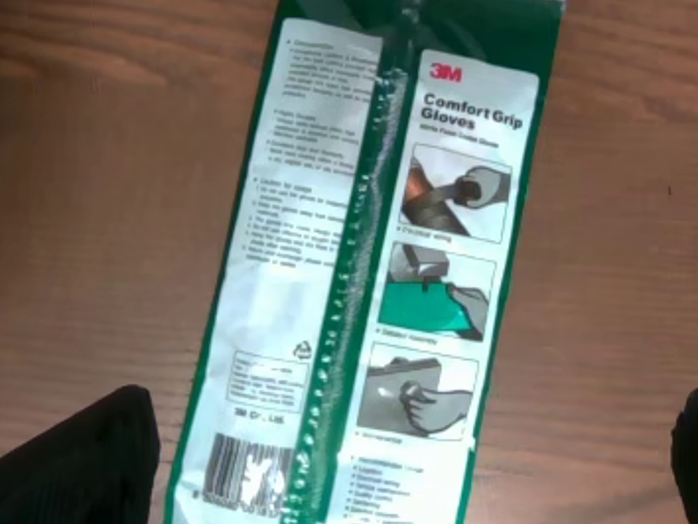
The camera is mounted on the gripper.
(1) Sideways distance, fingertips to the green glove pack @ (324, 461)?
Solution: Left: 3.8 centimetres.
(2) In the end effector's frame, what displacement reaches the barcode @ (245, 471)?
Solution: Left: 7.2 centimetres; down: 15.7 centimetres; forward: 12.6 centimetres.
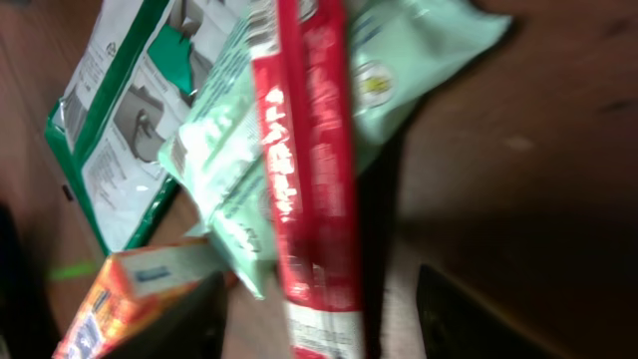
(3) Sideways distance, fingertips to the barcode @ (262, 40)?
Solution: Left: 1.6 centimetres.
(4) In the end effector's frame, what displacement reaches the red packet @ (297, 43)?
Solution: Left: 0.5 centimetres; up: 6.8 centimetres; forward: 2.9 centimetres.
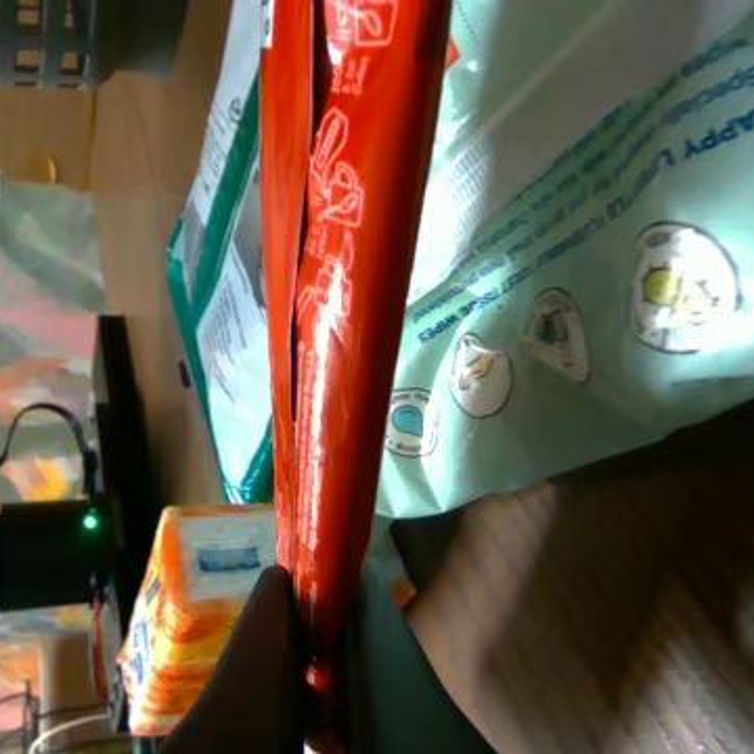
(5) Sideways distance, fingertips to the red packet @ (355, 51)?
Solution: Right: 0.4 centimetres.
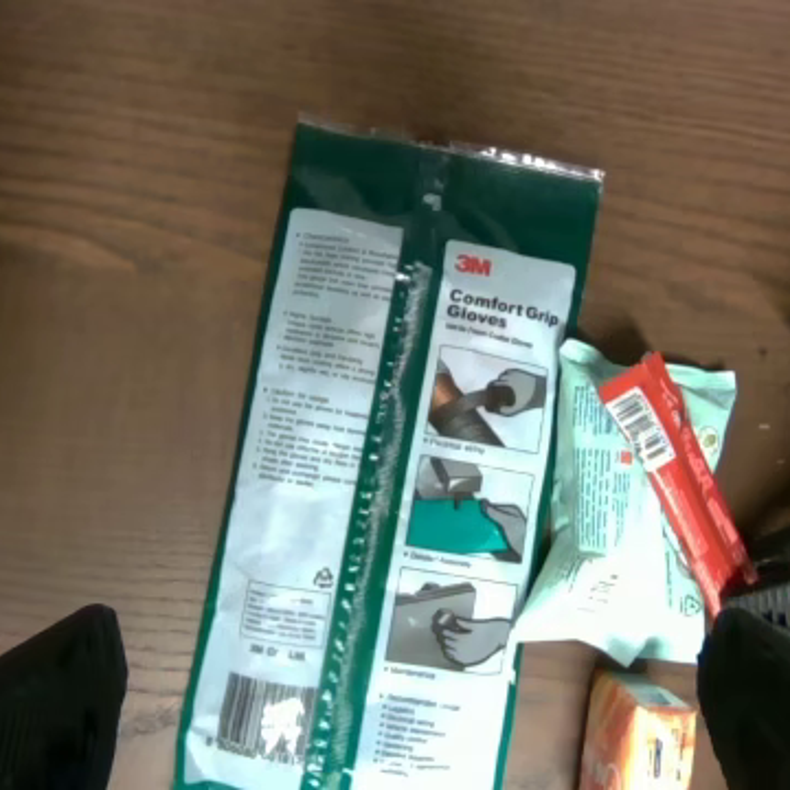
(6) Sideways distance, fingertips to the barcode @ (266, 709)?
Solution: Left: 5.5 centimetres.
